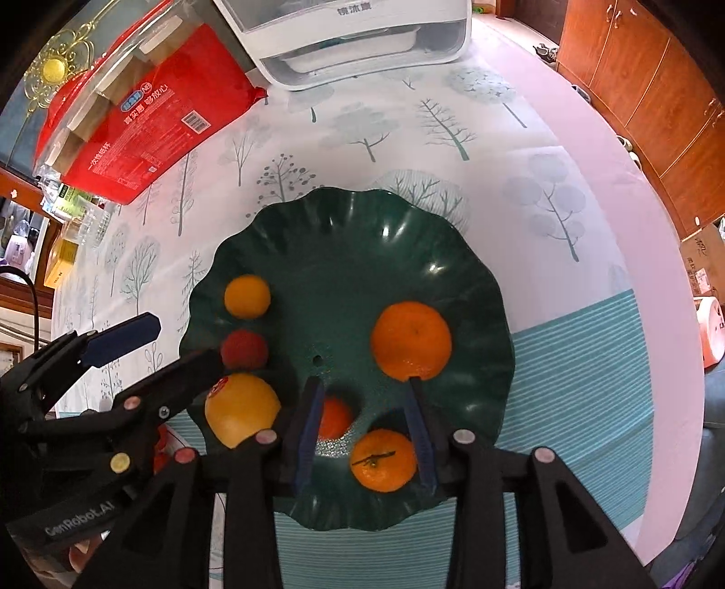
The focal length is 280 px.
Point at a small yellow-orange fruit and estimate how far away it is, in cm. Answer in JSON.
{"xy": [247, 296], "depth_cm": 18.2}
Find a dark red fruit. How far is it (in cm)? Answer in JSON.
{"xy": [244, 349], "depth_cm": 18.0}
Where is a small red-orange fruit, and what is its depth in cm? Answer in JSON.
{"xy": [334, 418], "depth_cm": 16.1}
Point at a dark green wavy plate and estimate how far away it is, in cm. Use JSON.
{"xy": [343, 226], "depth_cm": 19.0}
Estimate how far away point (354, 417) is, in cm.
17.4
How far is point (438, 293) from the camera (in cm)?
17.0
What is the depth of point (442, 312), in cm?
16.8
